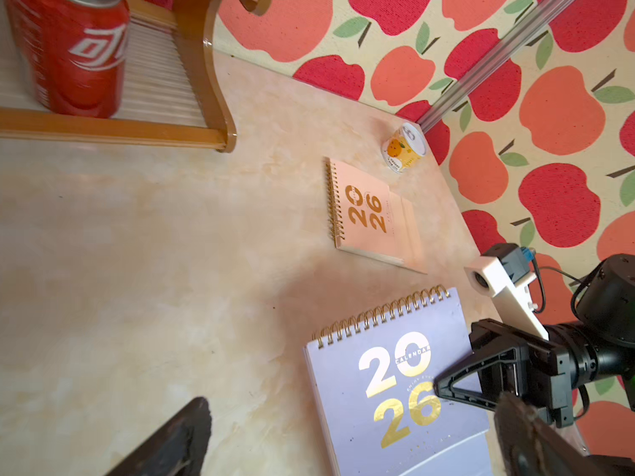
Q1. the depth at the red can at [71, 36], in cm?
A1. 18.9 centimetres

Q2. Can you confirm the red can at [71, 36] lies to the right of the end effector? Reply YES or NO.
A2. NO

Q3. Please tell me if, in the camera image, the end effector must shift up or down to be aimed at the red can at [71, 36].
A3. up

